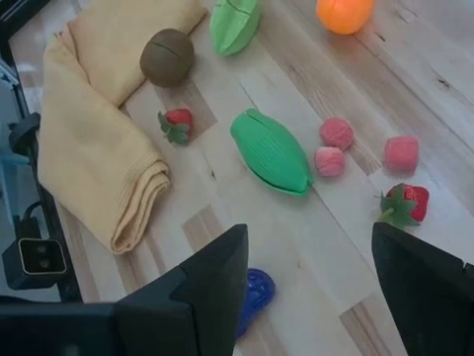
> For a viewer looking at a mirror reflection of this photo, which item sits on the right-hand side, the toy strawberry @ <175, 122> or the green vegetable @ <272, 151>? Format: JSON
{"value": "the toy strawberry"}
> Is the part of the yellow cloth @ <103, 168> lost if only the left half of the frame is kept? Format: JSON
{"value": "no"}
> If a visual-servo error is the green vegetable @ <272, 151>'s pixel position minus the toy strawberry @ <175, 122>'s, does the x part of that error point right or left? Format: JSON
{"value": "right"}
